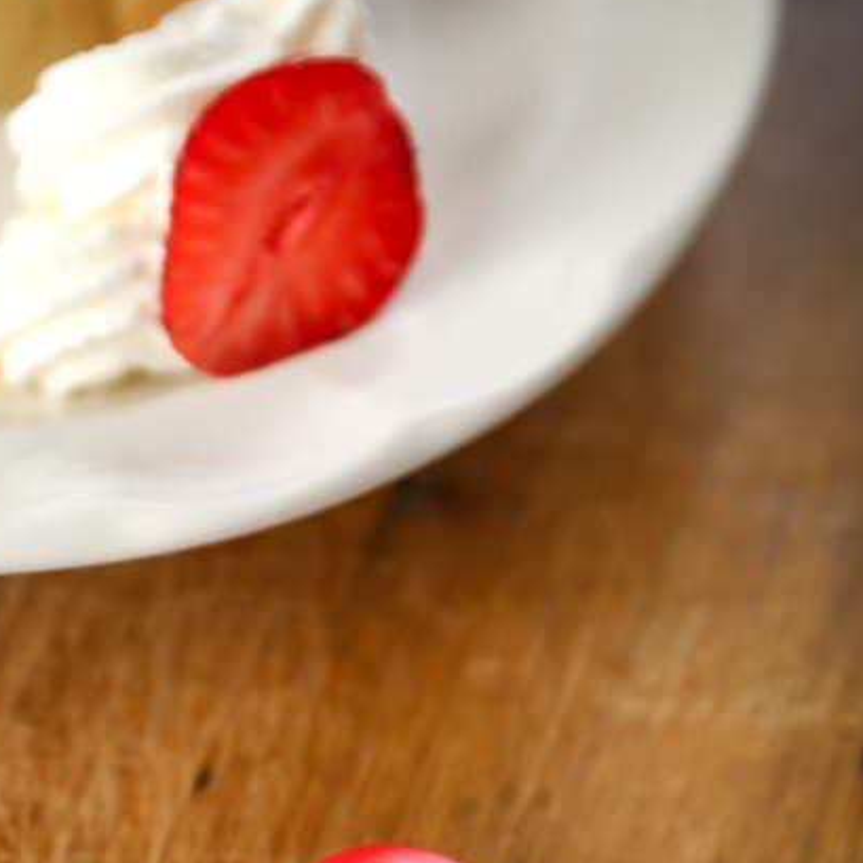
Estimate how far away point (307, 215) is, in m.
0.360
